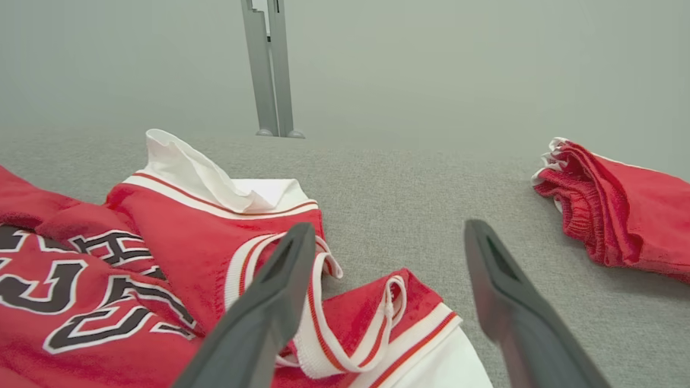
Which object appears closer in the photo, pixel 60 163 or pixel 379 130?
pixel 60 163

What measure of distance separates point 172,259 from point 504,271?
7.52 inches

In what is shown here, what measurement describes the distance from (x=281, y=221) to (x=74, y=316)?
0.425ft

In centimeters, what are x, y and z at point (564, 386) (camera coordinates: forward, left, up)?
(5.8, -3.7, -3.2)

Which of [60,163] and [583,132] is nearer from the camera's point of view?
[60,163]

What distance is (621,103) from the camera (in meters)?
0.694

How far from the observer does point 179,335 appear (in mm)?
192

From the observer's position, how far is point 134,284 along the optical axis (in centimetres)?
21.5

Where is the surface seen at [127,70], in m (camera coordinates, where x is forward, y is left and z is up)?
(0.787, 0.439, 0.250)

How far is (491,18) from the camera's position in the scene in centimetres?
65.0

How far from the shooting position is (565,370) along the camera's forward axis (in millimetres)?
60

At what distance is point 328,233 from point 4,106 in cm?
96.1

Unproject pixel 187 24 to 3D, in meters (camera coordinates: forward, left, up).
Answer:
(0.727, 0.294, 0.317)

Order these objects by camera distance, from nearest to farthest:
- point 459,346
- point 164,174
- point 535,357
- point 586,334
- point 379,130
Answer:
point 535,357 < point 459,346 < point 586,334 < point 164,174 < point 379,130

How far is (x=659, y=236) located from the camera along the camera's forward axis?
0.232 meters

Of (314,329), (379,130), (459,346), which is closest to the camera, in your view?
(314,329)

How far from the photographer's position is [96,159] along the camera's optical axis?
396mm

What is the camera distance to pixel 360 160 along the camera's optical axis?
40.7 cm

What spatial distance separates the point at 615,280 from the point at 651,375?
0.074m

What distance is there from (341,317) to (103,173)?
11.71 inches

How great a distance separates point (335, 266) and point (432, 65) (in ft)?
1.879

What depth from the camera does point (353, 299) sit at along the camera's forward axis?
0.678ft

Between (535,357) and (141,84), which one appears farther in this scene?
(141,84)
